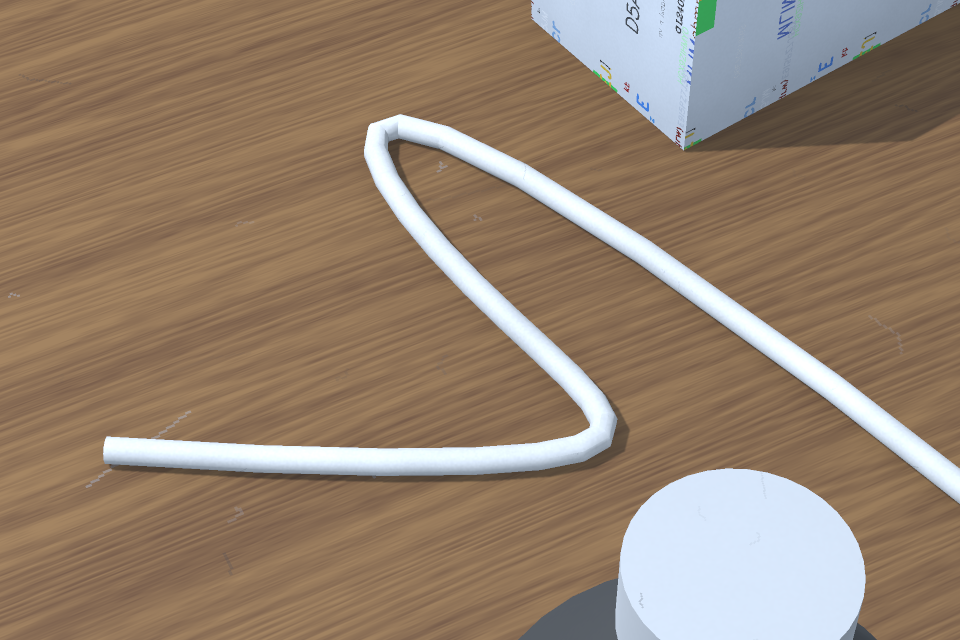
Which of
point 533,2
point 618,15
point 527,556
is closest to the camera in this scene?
point 527,556

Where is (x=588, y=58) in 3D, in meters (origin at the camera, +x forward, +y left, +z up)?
(0.546, -0.030, 0.073)

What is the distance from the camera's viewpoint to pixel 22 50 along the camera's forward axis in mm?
556

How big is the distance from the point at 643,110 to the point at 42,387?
0.587 ft

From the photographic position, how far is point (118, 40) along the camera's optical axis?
55.9cm

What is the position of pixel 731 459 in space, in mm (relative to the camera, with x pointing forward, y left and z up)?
(458, -59, -33)

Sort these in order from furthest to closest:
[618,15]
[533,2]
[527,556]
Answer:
[533,2] → [618,15] → [527,556]

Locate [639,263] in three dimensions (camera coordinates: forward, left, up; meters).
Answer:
(0.497, -0.041, 0.014)

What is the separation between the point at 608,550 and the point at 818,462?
0.184ft

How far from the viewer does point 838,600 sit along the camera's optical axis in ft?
0.774

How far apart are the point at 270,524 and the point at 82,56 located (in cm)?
17.5

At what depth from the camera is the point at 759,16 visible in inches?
20.01

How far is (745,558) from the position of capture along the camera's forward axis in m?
0.240

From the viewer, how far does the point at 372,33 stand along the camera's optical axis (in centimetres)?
56.0

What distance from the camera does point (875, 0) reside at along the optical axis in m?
0.538

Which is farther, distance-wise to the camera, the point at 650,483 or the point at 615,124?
the point at 615,124

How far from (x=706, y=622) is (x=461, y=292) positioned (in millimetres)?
265

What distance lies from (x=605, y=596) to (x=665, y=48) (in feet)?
0.862

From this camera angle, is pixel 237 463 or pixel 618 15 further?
pixel 618 15

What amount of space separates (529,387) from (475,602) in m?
0.063

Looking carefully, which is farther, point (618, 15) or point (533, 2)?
point (533, 2)

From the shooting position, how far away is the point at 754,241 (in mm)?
505

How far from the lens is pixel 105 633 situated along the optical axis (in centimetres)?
42.7
